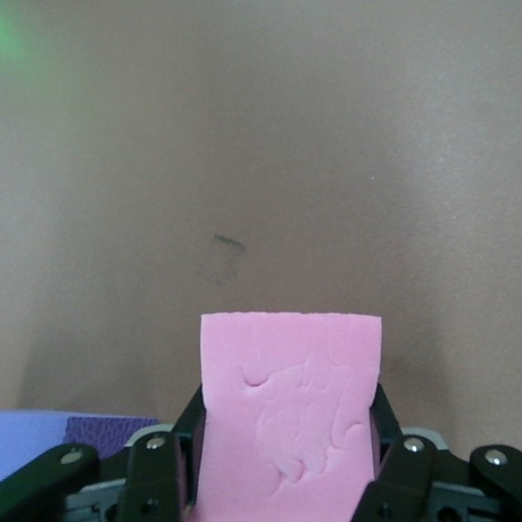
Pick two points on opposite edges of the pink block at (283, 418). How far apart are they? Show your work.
Physical span ≈ 5.1 cm
Endpoints: (207, 415), (369, 422)
Apparent span = √((369 - 207)² + (422 - 415)²) = 162 px
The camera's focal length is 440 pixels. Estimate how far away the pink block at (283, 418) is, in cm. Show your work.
Distance = focal length · physical span / apparent span = 440 · 5.1 / 162 = 13.9 cm
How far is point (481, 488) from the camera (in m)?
0.104
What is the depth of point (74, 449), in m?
0.110
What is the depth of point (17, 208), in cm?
26.8
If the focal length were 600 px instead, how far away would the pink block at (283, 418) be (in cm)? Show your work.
Distance = focal length · physical span / apparent span = 600 · 5.1 / 162 = 18.9 cm
